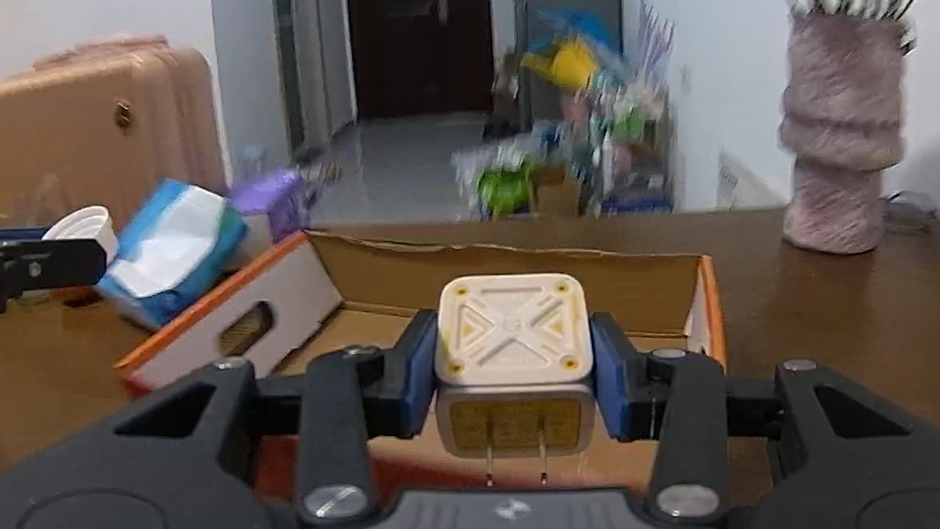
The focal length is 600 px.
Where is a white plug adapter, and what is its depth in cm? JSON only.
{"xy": [511, 332], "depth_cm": 13.1}
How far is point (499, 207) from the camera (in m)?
2.647
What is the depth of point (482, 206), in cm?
268.8
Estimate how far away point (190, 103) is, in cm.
58.7
